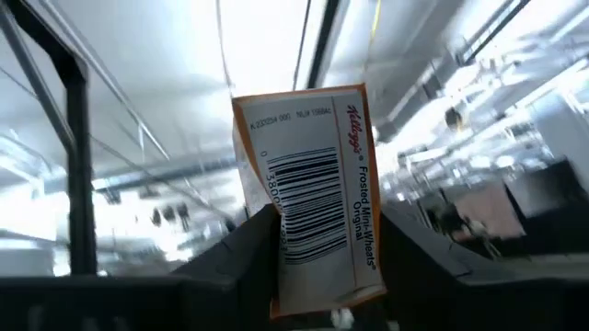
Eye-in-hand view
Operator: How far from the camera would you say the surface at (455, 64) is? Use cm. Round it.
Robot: 333
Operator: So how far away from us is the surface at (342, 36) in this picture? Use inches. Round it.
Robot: 102
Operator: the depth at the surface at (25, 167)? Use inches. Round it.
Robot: 118
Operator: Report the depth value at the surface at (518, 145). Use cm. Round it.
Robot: 389
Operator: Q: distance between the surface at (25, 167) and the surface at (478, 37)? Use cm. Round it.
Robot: 480
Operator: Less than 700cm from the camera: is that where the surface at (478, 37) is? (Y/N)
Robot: Y.
